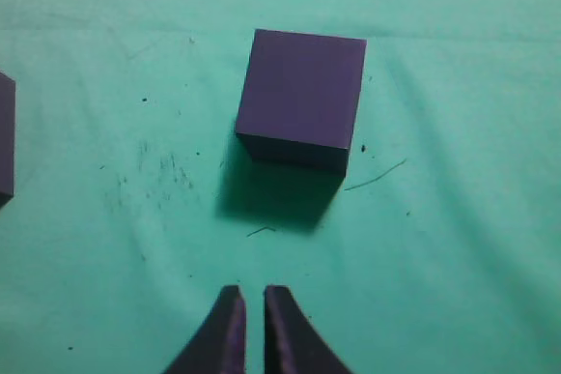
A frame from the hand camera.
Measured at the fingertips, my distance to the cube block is 0.132 m.
